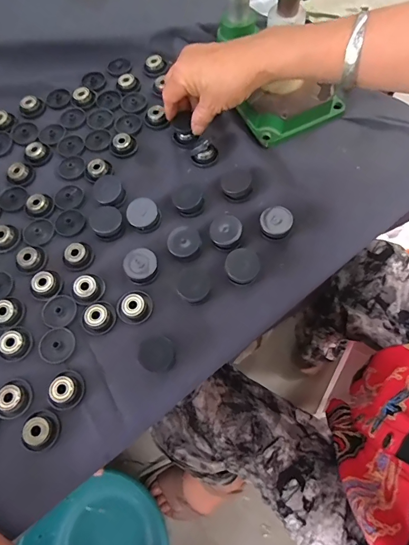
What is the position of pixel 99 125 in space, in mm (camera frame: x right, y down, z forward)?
(-134, -187, 465)

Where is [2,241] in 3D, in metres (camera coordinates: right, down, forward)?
(-0.218, -0.033, 0.396)

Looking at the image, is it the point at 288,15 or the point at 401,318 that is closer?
the point at 288,15

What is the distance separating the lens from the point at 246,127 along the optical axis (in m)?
0.440

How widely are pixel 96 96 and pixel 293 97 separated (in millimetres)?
258

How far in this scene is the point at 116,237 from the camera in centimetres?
39.8

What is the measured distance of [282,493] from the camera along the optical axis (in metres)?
0.372

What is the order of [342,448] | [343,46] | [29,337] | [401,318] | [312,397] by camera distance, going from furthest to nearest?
1. [312,397]
2. [401,318]
3. [342,448]
4. [29,337]
5. [343,46]

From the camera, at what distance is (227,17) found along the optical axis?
18.48 inches

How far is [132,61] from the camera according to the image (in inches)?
20.08

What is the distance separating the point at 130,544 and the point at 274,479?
1.589 ft

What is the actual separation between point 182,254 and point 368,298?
24.6 cm

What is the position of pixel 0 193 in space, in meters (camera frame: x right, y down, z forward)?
(-0.241, -0.093, 0.433)

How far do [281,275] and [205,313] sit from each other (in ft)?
0.289

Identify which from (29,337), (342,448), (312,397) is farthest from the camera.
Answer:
(312,397)

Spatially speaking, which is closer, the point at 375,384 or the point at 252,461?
the point at 252,461

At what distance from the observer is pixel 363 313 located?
0.473 metres

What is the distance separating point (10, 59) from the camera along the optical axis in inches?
20.40

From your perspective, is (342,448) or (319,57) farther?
(342,448)

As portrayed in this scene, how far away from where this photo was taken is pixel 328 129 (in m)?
0.441

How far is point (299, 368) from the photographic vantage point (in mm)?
773

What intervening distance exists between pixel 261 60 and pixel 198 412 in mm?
348

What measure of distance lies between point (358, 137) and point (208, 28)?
0.873 ft
